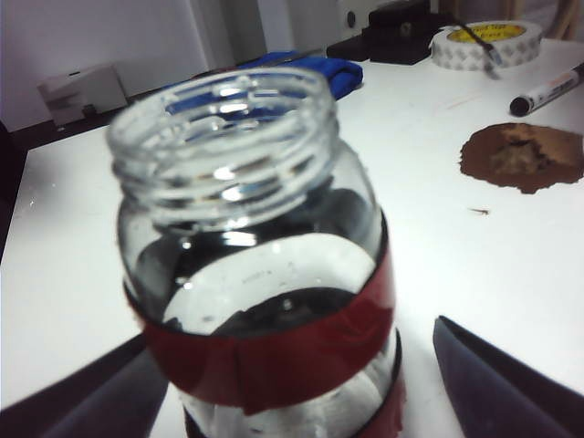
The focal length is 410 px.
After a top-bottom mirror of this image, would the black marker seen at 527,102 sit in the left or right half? right
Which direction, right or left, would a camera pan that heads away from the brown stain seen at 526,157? left
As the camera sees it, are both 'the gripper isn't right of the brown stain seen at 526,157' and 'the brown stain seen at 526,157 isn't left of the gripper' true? yes
